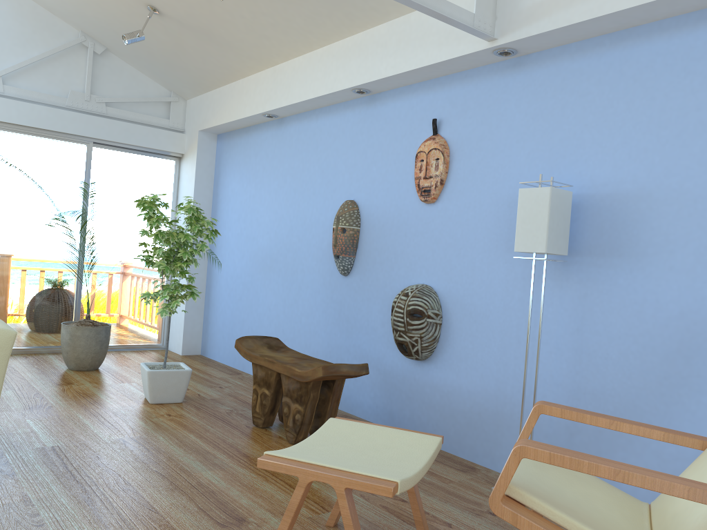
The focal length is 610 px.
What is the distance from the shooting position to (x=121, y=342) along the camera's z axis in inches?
238

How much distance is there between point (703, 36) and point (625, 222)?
82cm

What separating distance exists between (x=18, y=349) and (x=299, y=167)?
3.01 metres

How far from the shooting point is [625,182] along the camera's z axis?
2.76 meters

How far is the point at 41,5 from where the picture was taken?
5414 mm

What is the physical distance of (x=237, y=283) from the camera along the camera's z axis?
559 cm

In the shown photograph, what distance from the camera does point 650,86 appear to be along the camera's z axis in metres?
2.70

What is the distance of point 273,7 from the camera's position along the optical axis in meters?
4.13

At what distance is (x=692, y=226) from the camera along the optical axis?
2524mm

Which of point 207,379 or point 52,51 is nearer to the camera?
point 207,379

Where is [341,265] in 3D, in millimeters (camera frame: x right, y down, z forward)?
(-84, 2, 4269)

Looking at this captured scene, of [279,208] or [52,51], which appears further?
[52,51]

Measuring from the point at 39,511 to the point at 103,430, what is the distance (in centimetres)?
107

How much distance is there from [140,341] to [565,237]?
182 inches

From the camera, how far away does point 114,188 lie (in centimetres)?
591

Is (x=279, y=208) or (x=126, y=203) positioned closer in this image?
(x=279, y=208)

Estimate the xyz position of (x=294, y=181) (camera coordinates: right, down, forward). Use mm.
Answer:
(-475, -675, 4927)

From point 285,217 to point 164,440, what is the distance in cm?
221

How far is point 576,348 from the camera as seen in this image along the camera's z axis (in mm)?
2899

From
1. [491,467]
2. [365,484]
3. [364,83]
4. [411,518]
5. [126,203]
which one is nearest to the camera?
[365,484]

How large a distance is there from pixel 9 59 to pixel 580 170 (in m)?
4.88

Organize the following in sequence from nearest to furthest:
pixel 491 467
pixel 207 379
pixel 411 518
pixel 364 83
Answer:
pixel 411 518 → pixel 491 467 → pixel 364 83 → pixel 207 379

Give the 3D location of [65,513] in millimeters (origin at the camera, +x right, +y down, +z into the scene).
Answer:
(-1099, 949, 2333)
